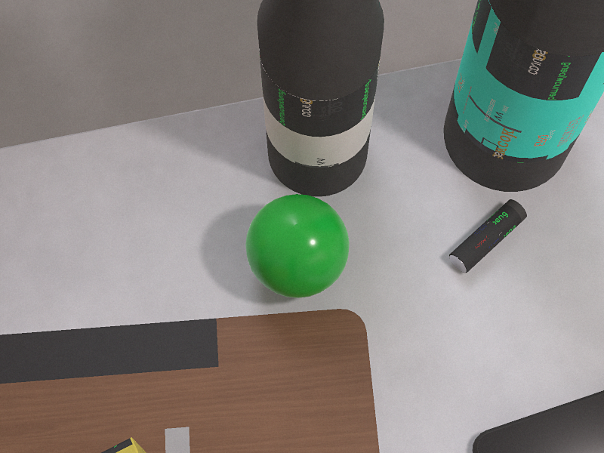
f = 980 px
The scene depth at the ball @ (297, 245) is 507 millimeters.
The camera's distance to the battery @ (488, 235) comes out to 552 millimeters.
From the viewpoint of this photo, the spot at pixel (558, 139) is 519 millimeters away.
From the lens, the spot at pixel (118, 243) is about 567 millimeters away.
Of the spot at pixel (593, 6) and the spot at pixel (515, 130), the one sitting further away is the spot at pixel (515, 130).
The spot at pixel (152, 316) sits 550 millimeters from the camera.
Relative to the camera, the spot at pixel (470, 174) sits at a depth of 577 millimeters.
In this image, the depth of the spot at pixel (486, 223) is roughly 558 millimeters.
